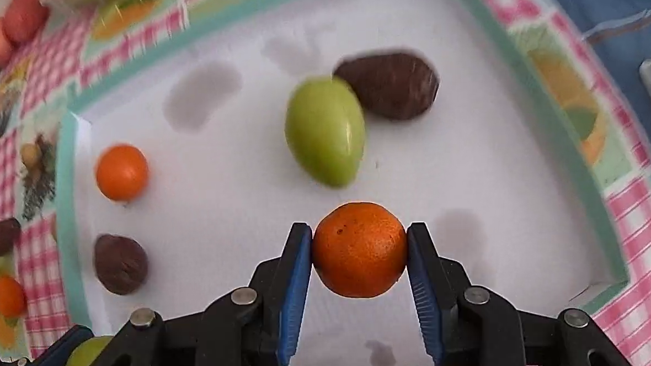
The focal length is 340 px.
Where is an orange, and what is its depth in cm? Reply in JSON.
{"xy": [358, 248], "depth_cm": 10.7}
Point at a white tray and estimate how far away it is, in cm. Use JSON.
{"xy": [502, 194], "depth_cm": 15.8}
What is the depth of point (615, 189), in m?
0.15
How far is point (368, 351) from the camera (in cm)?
13.9
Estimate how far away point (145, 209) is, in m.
0.18
